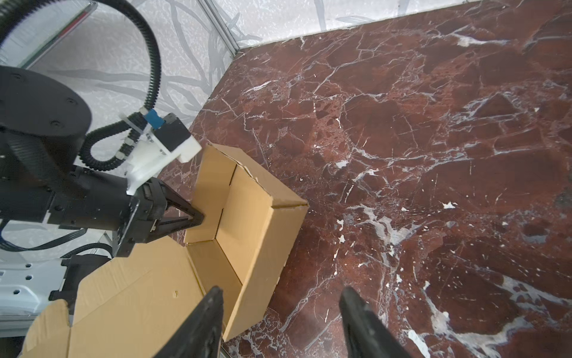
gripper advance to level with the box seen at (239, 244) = 172 millimeters
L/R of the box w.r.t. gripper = left
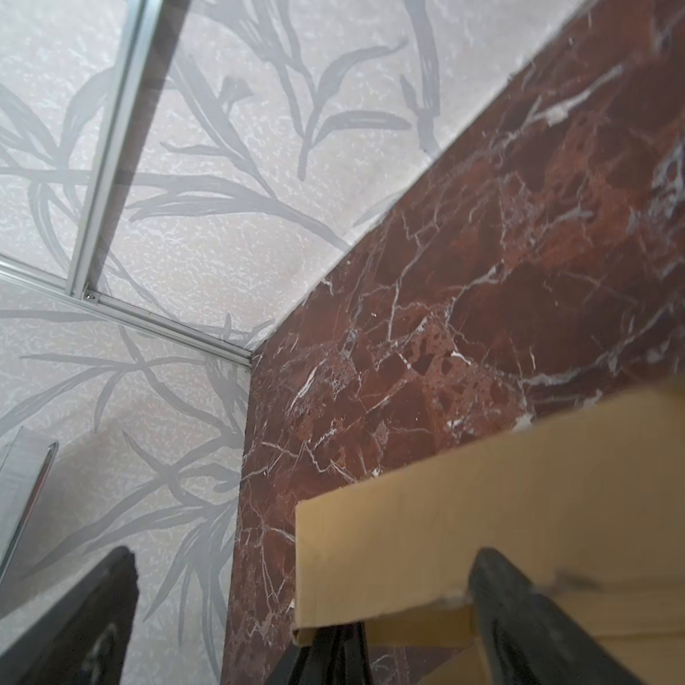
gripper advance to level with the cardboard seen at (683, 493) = 6 millimeters
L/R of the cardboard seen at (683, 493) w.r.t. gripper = right
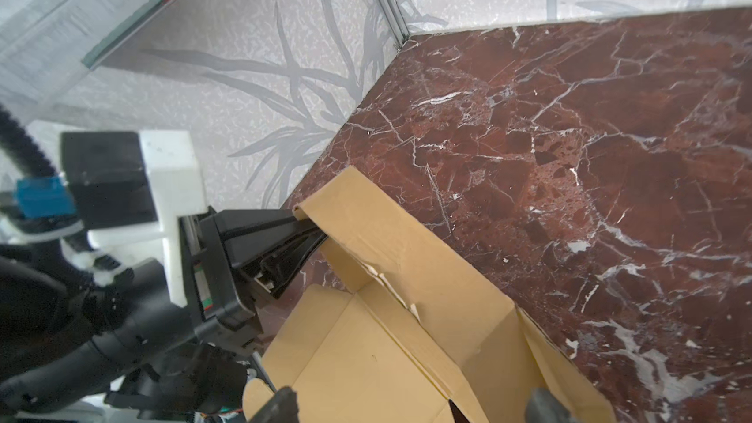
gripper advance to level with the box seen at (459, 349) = 45 millimeters
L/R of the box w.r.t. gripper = right
